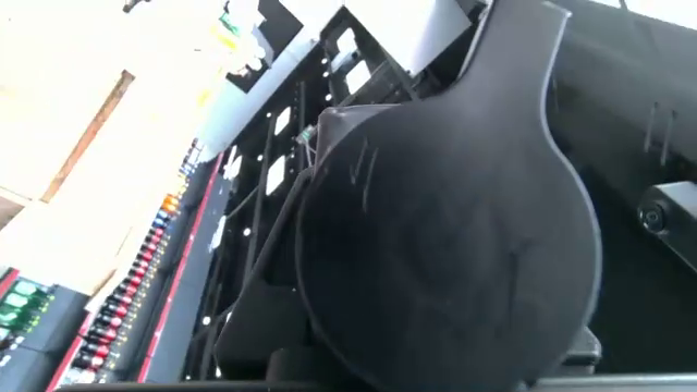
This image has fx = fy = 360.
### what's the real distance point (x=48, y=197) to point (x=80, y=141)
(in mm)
136 mm.

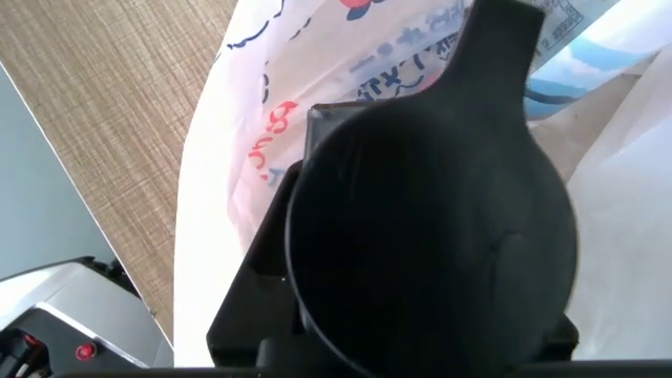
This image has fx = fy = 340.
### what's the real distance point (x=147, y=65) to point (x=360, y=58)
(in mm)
128 mm.

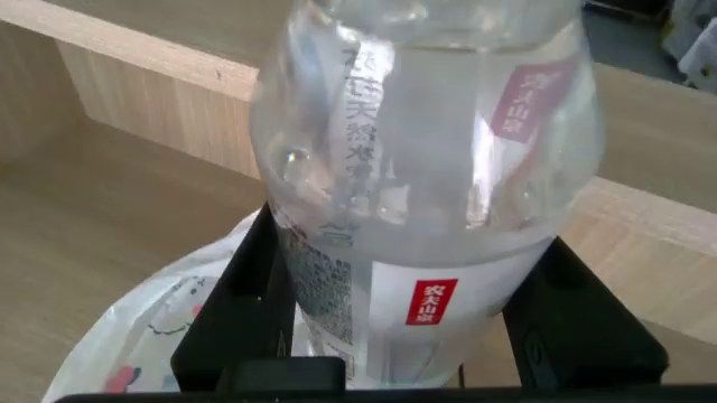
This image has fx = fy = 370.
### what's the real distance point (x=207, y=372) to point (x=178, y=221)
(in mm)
437 mm.

